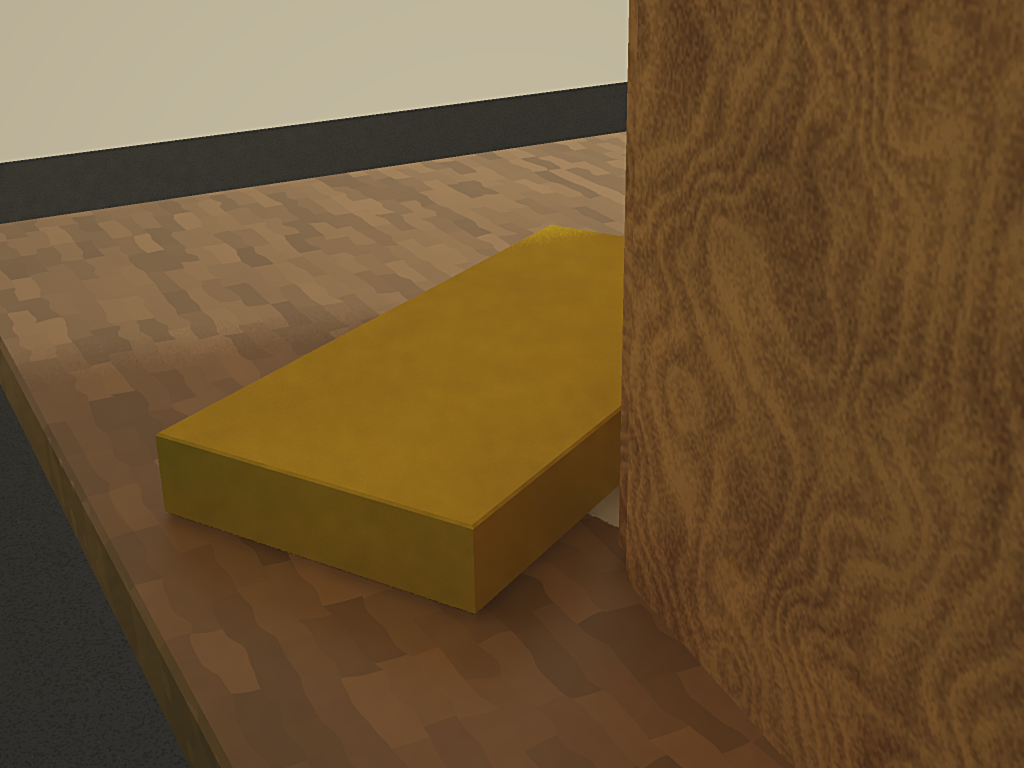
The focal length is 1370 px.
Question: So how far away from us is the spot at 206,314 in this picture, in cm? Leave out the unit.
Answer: 60.7

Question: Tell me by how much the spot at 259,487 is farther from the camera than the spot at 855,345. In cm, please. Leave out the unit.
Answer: 14.1

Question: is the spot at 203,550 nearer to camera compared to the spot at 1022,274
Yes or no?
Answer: no

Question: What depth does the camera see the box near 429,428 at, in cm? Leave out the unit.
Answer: 43.0

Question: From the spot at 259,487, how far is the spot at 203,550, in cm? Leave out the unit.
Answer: 2.8

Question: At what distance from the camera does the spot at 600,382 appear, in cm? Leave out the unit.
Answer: 46.1

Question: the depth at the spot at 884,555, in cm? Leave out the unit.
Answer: 27.5

